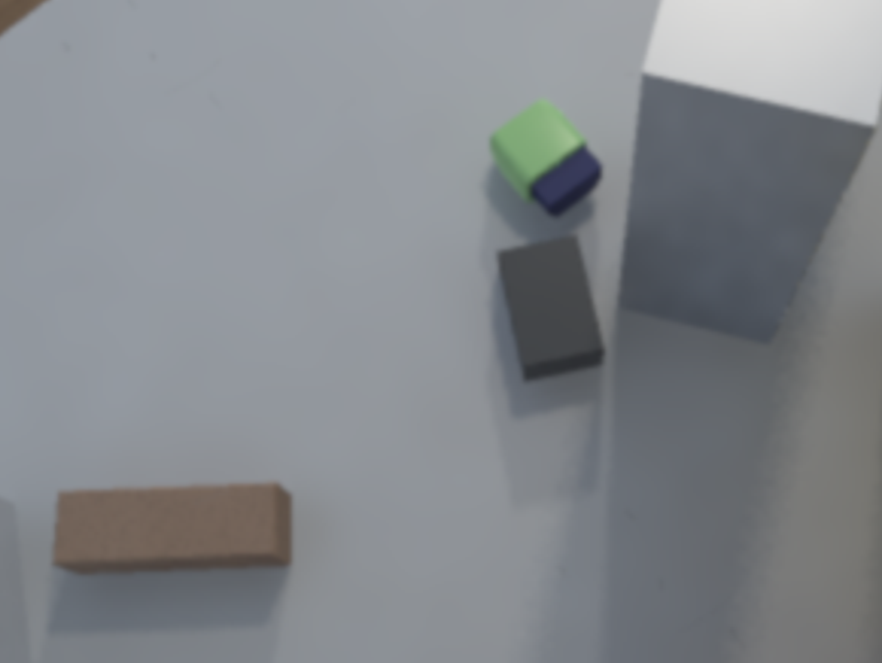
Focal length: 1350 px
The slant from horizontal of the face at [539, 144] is 0°.
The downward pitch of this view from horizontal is 72°.
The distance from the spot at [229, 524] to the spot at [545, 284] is 10.4 cm.
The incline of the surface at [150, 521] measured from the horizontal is 0°.
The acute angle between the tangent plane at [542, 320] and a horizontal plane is 0°.
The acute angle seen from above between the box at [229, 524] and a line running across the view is 1°.
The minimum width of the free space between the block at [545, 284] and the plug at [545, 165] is 1.0 cm.
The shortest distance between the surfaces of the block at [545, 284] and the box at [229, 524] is 7.0 cm.
